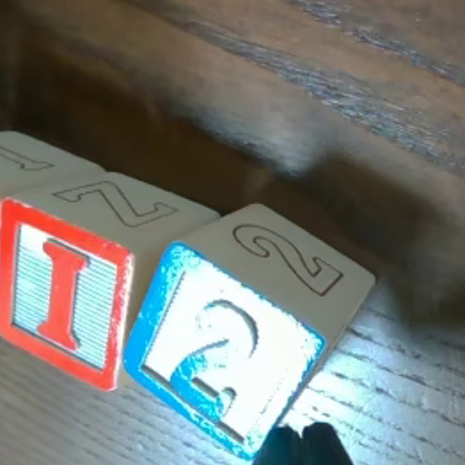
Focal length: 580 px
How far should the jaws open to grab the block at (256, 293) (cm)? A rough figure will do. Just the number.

3

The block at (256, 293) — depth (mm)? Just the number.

86

